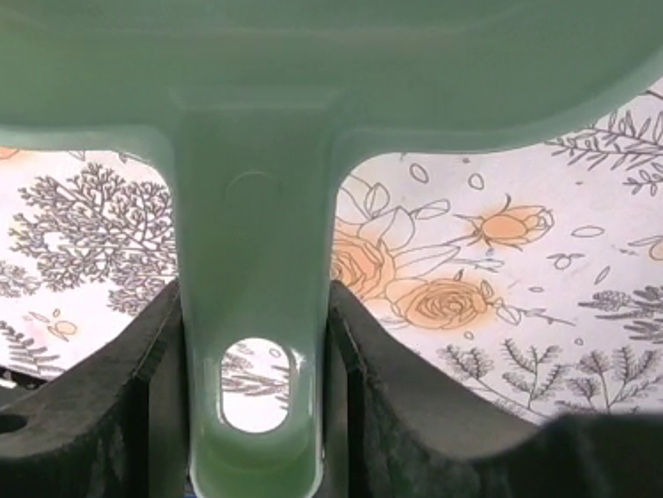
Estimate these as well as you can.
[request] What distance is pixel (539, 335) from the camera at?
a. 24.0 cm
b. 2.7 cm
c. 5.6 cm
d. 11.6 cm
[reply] a
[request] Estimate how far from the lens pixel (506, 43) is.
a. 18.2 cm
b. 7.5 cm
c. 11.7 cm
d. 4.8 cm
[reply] c
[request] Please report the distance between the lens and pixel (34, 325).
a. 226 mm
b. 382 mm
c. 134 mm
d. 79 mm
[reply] a
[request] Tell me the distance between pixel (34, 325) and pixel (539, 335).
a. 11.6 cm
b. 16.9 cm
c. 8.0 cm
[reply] b
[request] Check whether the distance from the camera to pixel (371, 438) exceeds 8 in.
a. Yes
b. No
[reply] b
